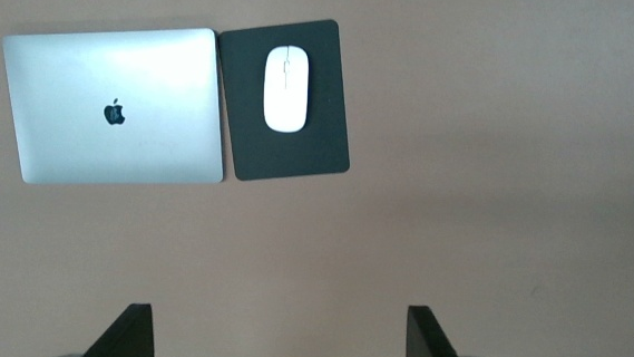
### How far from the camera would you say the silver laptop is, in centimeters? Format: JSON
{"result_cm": 60.6}

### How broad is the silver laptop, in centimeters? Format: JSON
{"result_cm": 21.0}

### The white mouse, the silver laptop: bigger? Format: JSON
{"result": "silver laptop"}

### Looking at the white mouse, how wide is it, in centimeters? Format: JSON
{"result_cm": 5.7}

